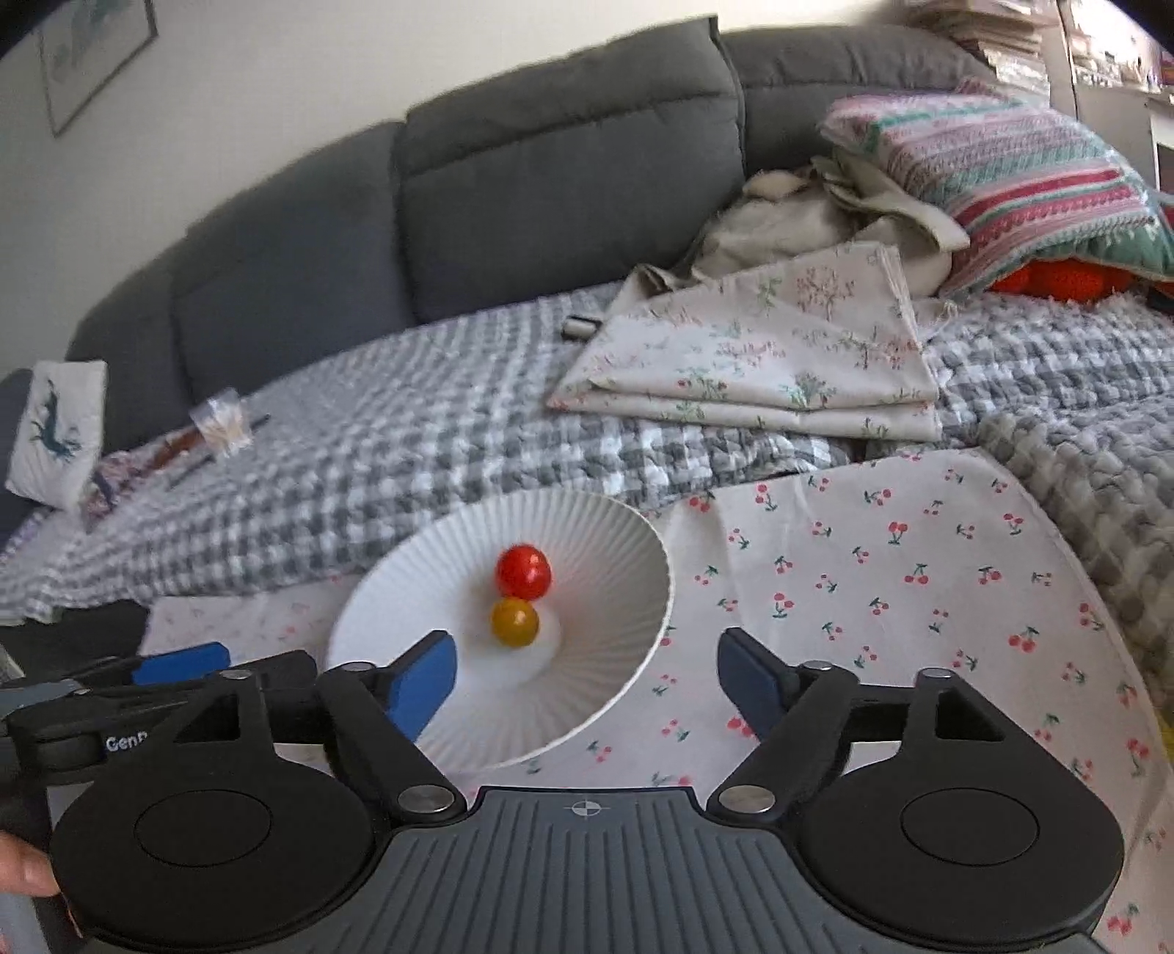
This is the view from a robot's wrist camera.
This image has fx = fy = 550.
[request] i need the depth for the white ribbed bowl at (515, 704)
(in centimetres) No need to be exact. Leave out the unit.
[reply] 28
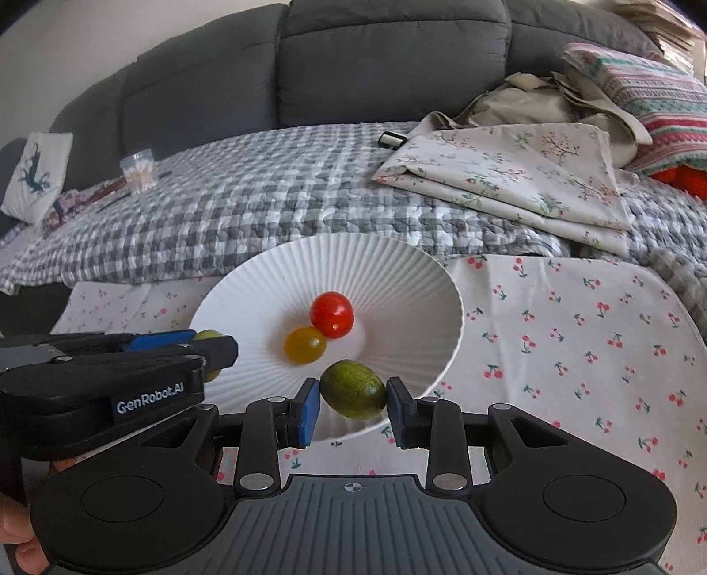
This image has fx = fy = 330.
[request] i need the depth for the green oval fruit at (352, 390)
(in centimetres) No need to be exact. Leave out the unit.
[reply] 13
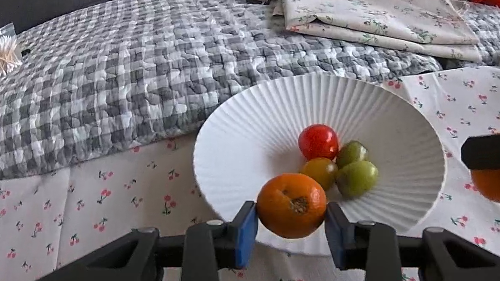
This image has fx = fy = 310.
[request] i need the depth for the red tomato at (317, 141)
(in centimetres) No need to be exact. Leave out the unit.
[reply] 27
